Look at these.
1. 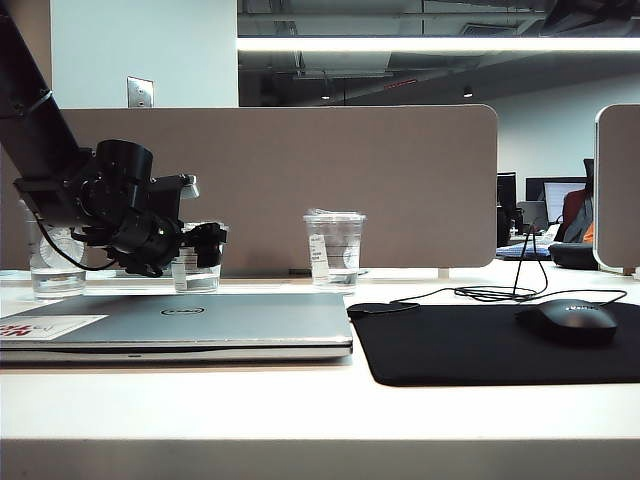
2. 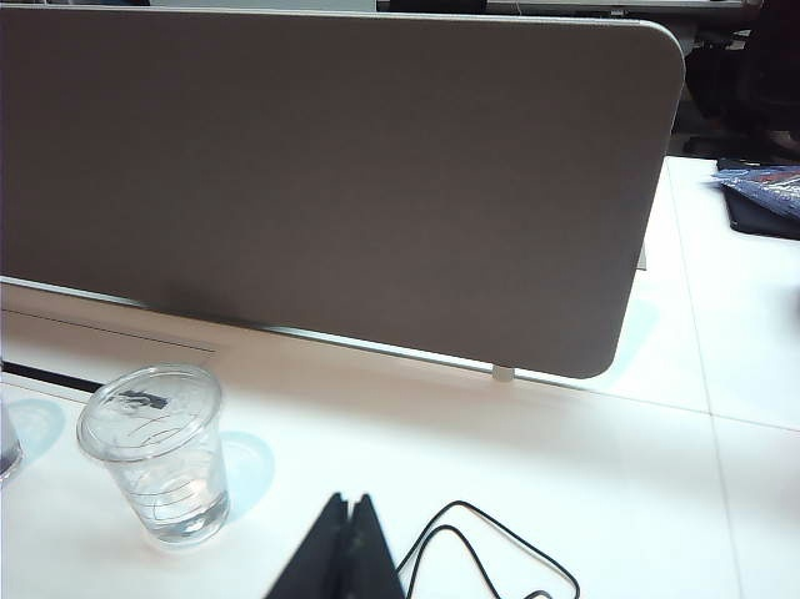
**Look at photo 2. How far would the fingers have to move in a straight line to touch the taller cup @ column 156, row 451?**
About 0.327 metres

